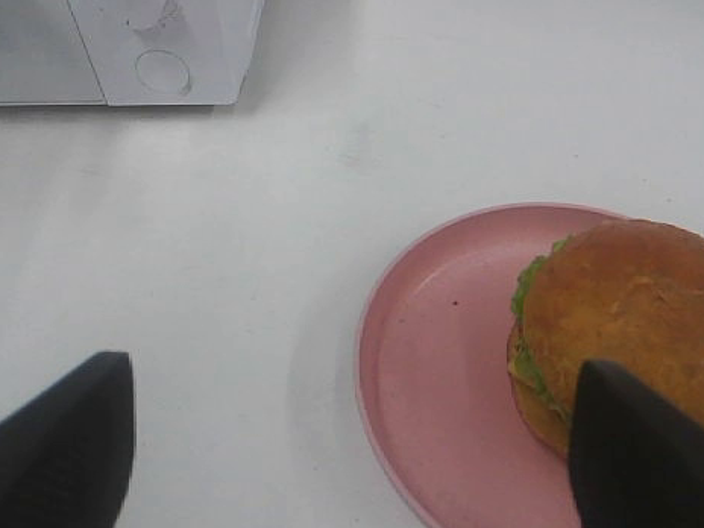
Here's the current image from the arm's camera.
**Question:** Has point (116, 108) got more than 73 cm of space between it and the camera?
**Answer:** nope

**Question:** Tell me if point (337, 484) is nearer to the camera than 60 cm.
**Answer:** yep

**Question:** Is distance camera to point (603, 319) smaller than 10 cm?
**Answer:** nope

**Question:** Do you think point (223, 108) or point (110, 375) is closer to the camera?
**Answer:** point (110, 375)

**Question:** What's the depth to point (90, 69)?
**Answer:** 50 cm

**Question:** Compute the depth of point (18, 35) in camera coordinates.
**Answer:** 48 cm

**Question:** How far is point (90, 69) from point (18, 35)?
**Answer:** 5 cm

